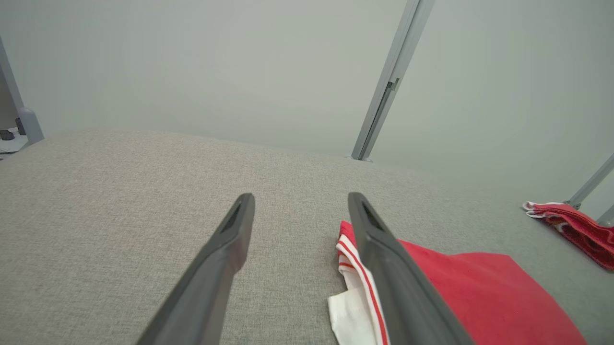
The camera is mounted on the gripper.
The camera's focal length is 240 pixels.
distance from camera to point <284, 58>:
58 cm.
point <320, 175>-point <243, 15> closer to camera:
Point <320, 175>.
farther one between point <146, 13> and point <112, 304>:
Point <146, 13>.
point <55, 126> camera distance:
61 cm.
point <330, 166> observed depth:
41 cm.
point-to-point distance point <146, 13>–point <320, 175>:
50 cm.
point <284, 58>–point <112, 304> distance:
56 cm.
real distance point <243, 15> to point <330, 166>:
39 cm.
